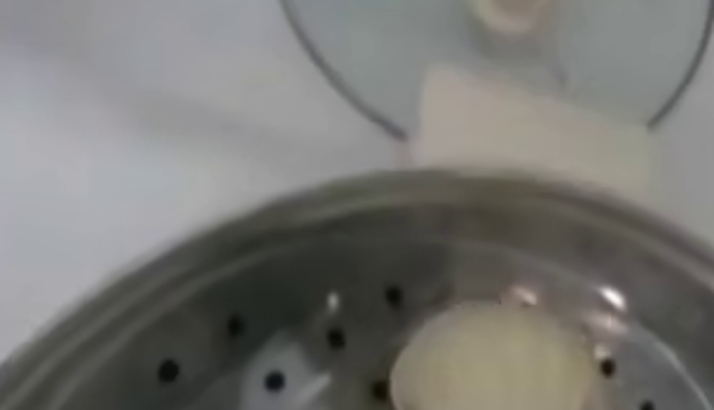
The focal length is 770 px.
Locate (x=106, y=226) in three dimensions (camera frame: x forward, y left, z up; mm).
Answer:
(402, 122, -11)

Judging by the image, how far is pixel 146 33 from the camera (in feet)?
1.39

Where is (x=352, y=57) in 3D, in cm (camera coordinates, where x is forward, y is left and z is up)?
(43.4, 0.1, 8.0)

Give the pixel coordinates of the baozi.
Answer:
[492, 380]

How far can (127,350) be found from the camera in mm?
240

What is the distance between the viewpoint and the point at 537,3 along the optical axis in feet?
1.36

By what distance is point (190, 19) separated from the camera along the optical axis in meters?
0.43

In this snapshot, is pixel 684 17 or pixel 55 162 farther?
pixel 684 17

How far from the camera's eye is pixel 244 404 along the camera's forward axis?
25.6 cm

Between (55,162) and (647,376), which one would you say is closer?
(647,376)

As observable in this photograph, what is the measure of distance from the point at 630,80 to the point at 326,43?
182mm

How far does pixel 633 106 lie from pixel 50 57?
12.54 inches

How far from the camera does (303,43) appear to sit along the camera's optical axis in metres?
0.43

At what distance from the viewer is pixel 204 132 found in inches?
16.44

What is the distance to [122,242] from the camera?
401 mm

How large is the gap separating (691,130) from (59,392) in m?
0.38

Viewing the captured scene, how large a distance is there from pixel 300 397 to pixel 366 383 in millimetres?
22

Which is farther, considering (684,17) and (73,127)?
(684,17)
